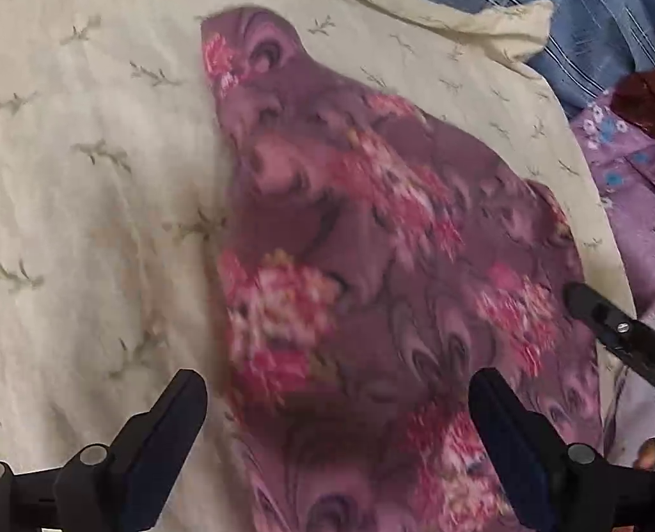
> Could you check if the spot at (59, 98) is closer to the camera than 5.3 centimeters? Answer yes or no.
no
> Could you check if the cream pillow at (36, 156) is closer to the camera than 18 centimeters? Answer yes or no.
yes
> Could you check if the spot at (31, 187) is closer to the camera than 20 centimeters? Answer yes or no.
yes
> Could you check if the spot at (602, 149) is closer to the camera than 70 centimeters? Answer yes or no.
yes
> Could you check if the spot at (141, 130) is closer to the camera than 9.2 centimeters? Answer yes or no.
no
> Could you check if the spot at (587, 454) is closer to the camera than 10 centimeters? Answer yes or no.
yes
